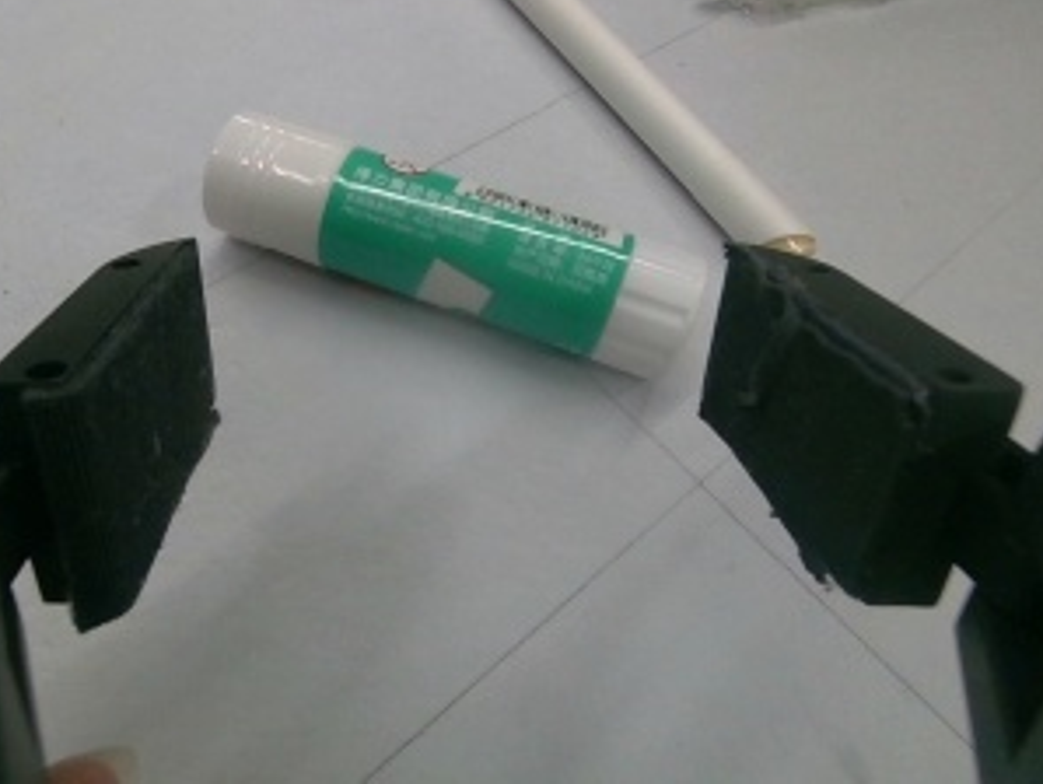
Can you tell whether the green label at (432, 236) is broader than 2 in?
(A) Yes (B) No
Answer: B
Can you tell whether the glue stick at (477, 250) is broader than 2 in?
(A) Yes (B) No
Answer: B
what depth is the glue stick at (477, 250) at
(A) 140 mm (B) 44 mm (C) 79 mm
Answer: A
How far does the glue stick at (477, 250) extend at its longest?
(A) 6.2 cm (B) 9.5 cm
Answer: B
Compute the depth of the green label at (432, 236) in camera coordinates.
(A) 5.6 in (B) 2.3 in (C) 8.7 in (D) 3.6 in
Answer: A
